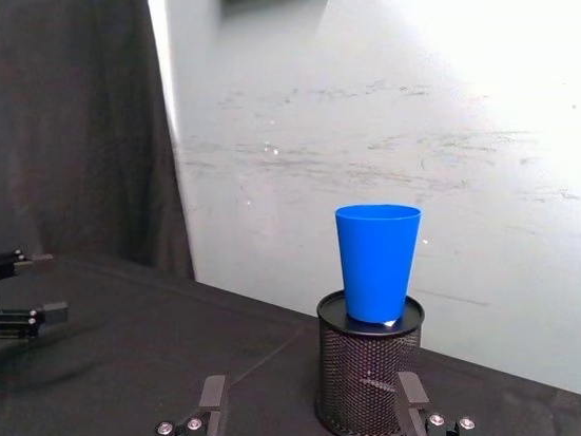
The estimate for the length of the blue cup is 9.4 centimeters.
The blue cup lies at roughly 28.5 centimeters from the camera.
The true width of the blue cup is 5.0 centimeters.
